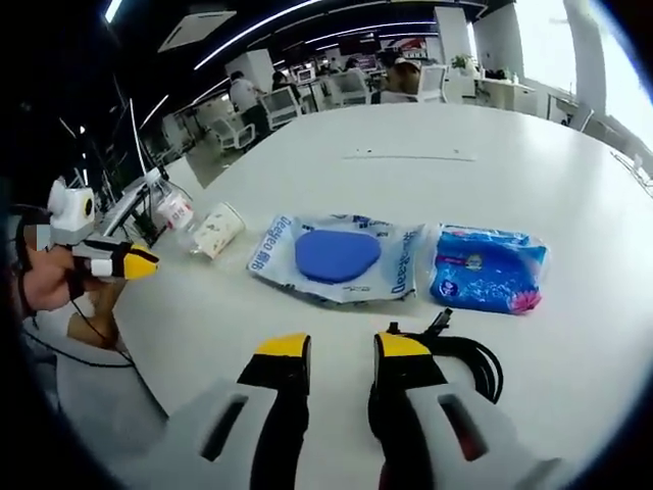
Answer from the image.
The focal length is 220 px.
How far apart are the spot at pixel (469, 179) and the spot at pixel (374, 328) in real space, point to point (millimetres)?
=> 291 mm
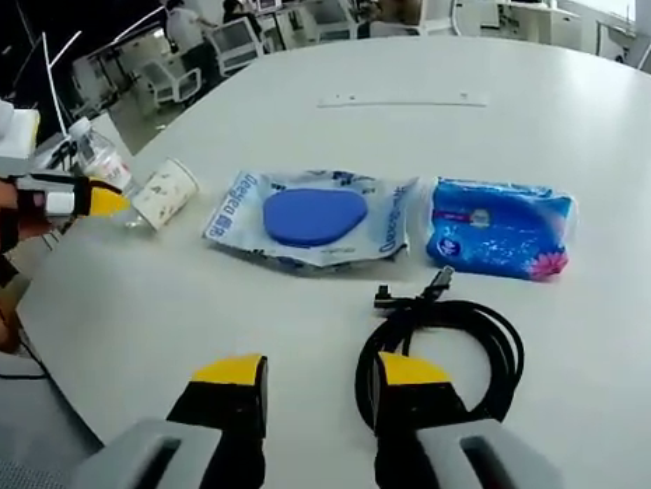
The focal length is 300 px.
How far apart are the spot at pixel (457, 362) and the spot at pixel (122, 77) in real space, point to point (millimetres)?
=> 6086 mm
